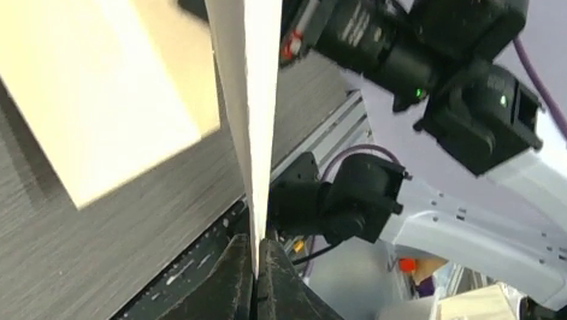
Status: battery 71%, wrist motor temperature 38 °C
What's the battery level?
71%
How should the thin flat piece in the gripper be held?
Gently, without bending it
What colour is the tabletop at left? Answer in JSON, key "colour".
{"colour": "grey"}
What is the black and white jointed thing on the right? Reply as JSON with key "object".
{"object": "robot arm"}
The spot at (248, 35) — depth?
Depth: 3.9 in.
